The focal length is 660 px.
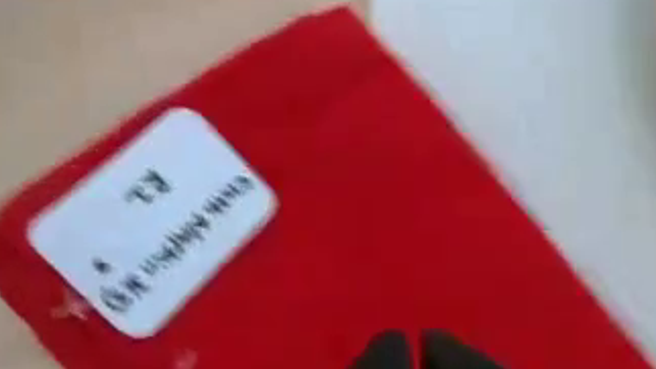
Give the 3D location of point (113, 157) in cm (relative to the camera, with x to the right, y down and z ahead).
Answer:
(-5.3, -0.6, 16.6)

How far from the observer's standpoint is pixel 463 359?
88 millimetres

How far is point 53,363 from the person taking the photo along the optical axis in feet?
0.549

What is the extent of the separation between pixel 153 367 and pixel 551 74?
0.141 meters

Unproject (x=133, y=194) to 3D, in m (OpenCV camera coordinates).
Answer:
(-0.047, 0.003, 0.163)

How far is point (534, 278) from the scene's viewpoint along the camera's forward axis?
0.182 m

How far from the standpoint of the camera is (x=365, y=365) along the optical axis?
0.087 meters

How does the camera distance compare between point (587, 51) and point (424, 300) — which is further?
point (587, 51)

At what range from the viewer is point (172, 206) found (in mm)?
165

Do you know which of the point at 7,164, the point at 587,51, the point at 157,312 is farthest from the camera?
the point at 587,51

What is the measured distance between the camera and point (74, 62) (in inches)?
7.38

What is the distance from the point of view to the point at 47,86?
0.607ft

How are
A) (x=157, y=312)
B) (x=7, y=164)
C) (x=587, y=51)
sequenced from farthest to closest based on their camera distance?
(x=587, y=51) → (x=7, y=164) → (x=157, y=312)

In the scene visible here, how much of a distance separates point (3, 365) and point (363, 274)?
0.095 metres

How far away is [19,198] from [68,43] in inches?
1.93

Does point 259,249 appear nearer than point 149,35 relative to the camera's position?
Yes

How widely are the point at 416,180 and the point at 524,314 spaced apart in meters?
0.048

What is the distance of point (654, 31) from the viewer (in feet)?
0.677

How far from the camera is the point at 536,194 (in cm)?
19.1

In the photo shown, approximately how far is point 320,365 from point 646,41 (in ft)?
0.465

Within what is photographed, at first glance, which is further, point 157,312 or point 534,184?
point 534,184

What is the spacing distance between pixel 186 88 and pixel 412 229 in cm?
7.1

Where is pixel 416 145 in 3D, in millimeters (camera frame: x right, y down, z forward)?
(25, -10, 186)
